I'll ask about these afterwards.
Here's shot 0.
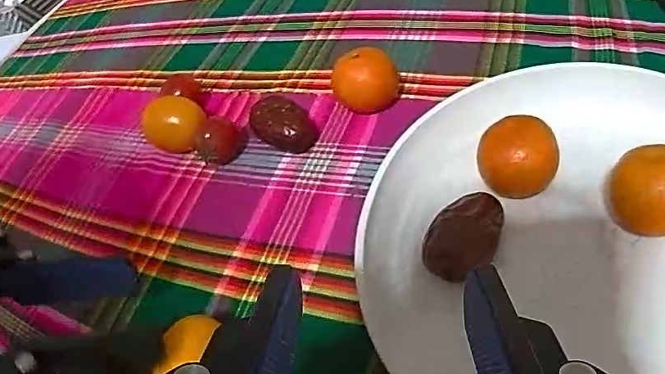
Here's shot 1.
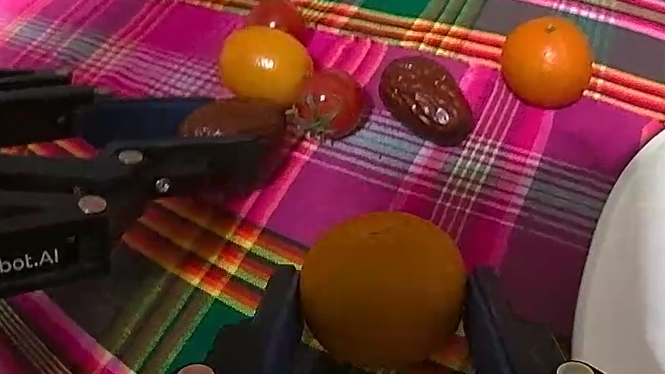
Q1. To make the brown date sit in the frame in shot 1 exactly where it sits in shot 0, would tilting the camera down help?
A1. no

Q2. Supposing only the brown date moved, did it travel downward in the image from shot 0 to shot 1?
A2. no

